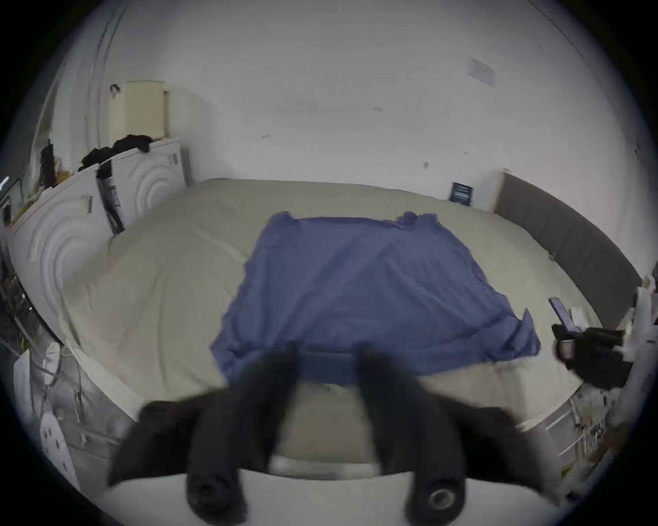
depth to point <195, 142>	95.7 cm.
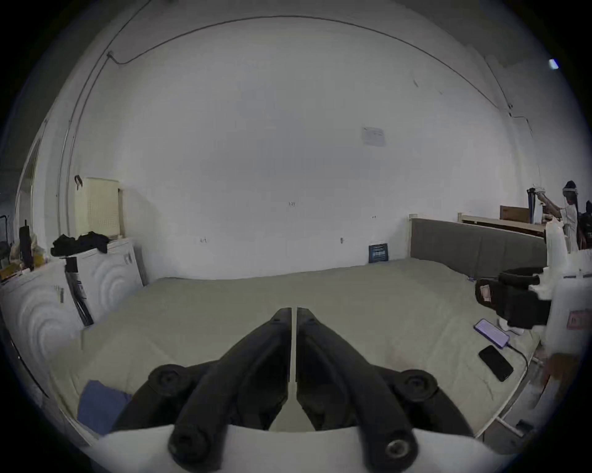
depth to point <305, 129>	107.6 cm.
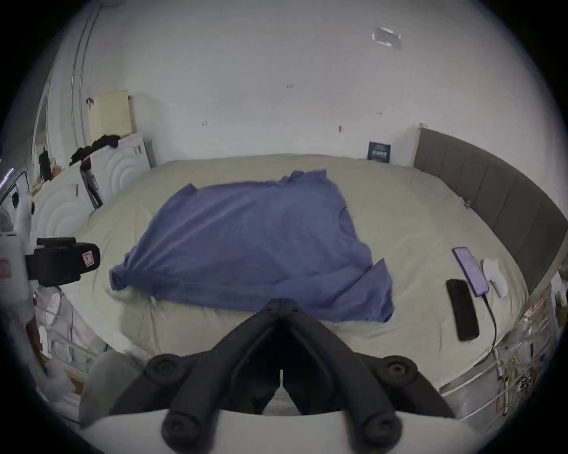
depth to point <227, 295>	25.4 cm.
